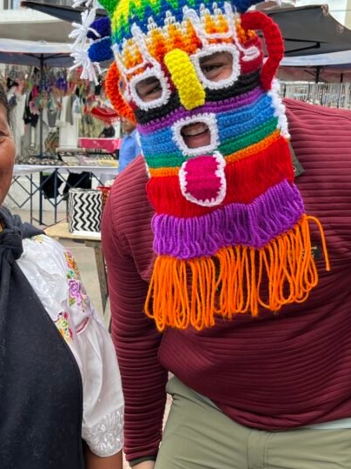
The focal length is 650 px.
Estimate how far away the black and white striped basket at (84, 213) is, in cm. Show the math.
Opposite edges: (84, 189), (85, 235)
Actual size: about 32.8 cm
Size in the image = sqrt((85 - 84)^2 + (235 - 189)^2) = 46 px
Depth = focal length * actual size / size in the image = 650 * 32.8 / 46 = 463.5 cm
